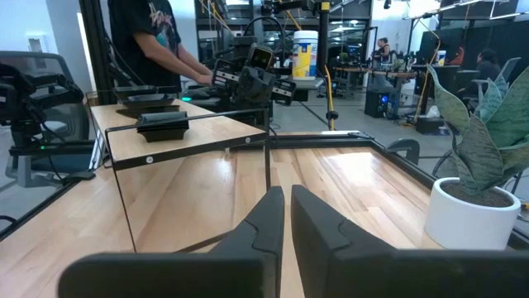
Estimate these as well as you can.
How far are the tips of the gripper jaws from the potted plant at pixel (474, 209)? Answer in mm. No need to be exact.
It measures 342 mm.
